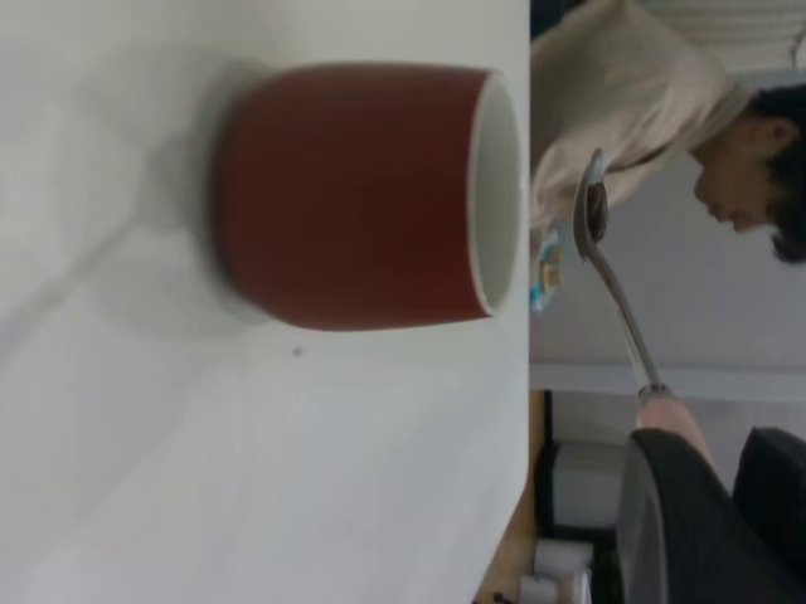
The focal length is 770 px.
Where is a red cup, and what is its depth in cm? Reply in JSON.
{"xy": [365, 194], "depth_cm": 22.4}
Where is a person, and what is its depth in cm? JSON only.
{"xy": [629, 112], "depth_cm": 95.3}
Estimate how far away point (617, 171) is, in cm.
104.3
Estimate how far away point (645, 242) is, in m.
1.639
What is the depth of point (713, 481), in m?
0.105
